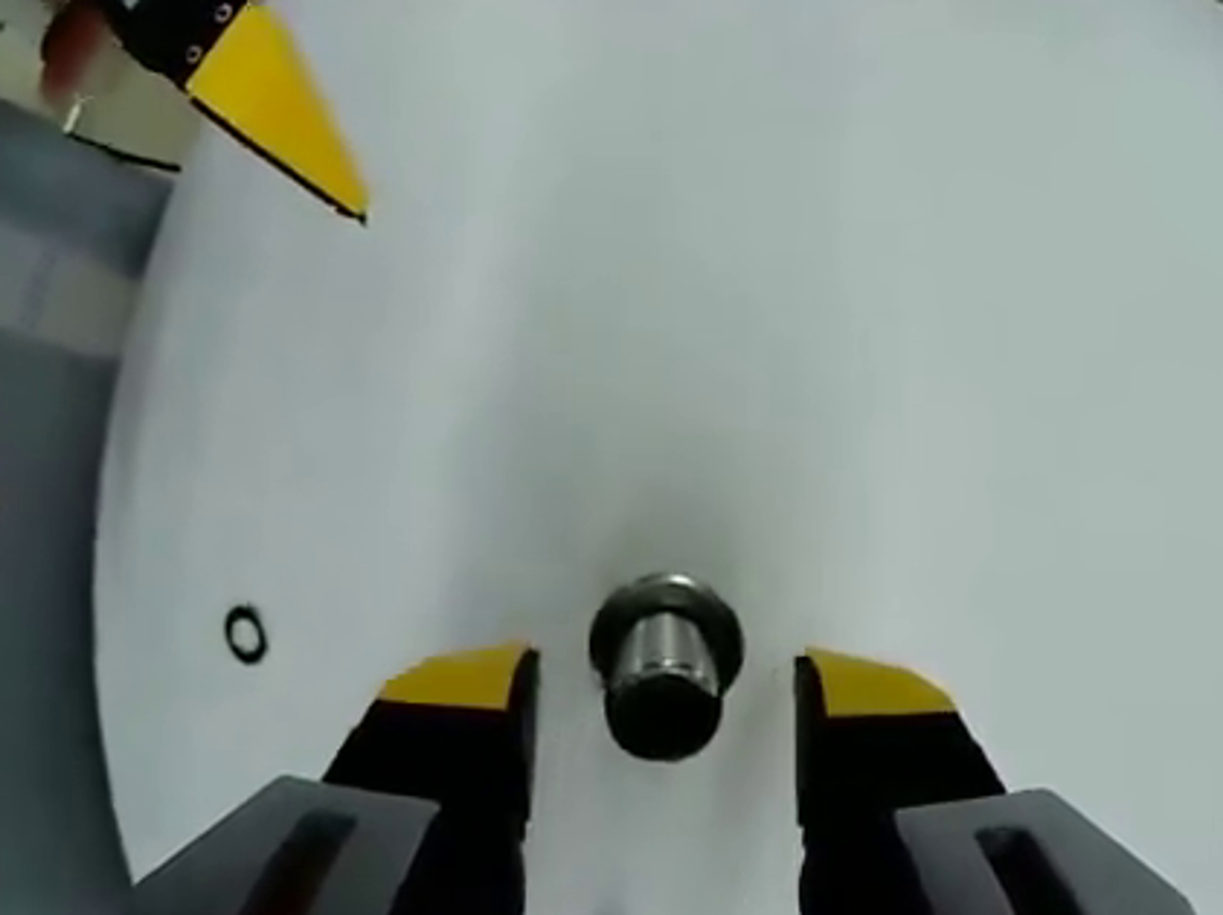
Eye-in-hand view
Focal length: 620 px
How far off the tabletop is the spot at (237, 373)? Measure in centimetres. Approximately 0.0 centimeters
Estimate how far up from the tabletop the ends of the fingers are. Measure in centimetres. Approximately 2.8 centimeters
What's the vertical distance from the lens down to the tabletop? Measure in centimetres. Approximately 16.4 centimeters
